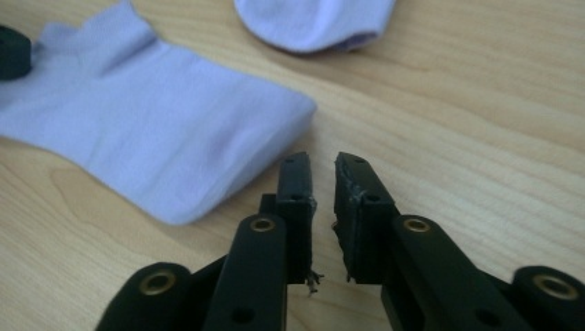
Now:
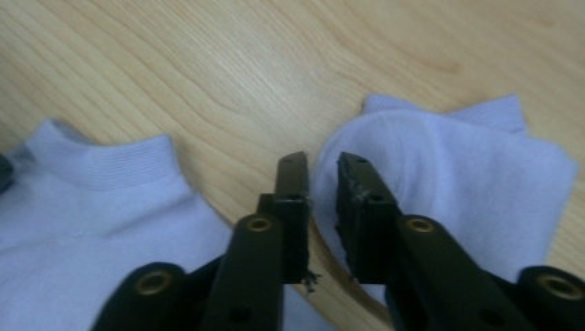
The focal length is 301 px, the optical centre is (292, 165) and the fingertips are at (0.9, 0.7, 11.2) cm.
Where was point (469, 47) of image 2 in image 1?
out of view
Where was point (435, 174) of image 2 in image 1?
out of view
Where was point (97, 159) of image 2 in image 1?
[85, 29]
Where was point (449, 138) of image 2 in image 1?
out of view
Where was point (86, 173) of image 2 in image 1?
[80, 42]
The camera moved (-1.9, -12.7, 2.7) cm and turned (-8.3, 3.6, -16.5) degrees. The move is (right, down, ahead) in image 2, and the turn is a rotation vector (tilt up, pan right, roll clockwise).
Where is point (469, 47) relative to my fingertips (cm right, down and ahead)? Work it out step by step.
Match in image 1: out of view, so can't triangulate
Depth ≈ 15.8 cm
Right of the camera = (x - centre x) × depth / focal length = (469 - 292) × 15.8 / 301 = 9.3 cm
Down from the camera = (y - centre y) × depth / focal length = (47 - 165) × 15.8 / 301 = -6.2 cm
Offset = (right, down, depth) - fingertips = (9.3, -6.2, 15.8) - (0.9, 0.7, 11.2) = (8.4, -6.9, 4.6) cm
Between the fingers? no
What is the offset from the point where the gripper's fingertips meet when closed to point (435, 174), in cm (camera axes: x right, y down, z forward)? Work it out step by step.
Match in image 1: out of view, so can't triangulate
Depth ≈ 11.5 cm
Right of the camera = (x - centre x) × depth / focal length = (435 - 292) × 11.5 / 301 = 5.5 cm
Down from the camera = (y - centre y) × depth / focal length = (174 - 165) × 11.5 / 301 = 0.3 cm
Offset = (right, down, depth) - fingertips = (5.5, 0.3, 11.5) - (0.9, 0.7, 11.2) = (4.6, -0.4, 0.3) cm
Between the fingers? maybe
